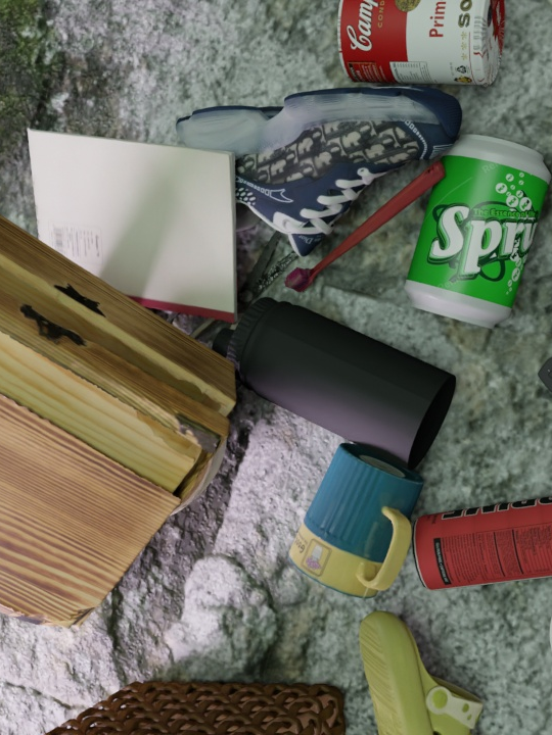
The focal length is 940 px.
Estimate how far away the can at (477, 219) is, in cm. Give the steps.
Edges: (504, 139), (451, 318)
True size parallel to the image plane ≈ 14.9 cm
Apparent size = √((504 − 451)² + (318 − 139)²) = 187 px
Distance from the camera = focal length × true size ÷ apparent size = 940 × 14.9 ÷ 187 = 74.9 cm
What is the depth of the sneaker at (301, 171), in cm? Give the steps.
Edges: (176, 131), (459, 131)
True size parallel to the image plane ≈ 23.6 cm
Apparent size = 459 − 176 = 283 px
Distance from the camera = focal length × true size ÷ apparent size = 940 × 23.6 ÷ 283 = 78.4 cm
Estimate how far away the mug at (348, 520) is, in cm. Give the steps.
Edges: (393, 455), (331, 589)
True size parallel to the image plane ≈ 12.2 cm
Apparent size = √((393 − 331)² + (589 − 455)²) = 148 px
Distance from the camera = focal length × true size ÷ apparent size = 940 × 12.2 ÷ 148 = 77.5 cm
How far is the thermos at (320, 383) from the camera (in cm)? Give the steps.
Edges: (222, 329), (440, 429)
True size parallel to the image plane ≈ 20.2 cm
Apparent size = √((440 − 222)² + (429 − 329)²) = 240 px
Distance from the camera = focal length × true size ÷ apparent size = 940 × 20.2 ÷ 240 = 79.1 cm
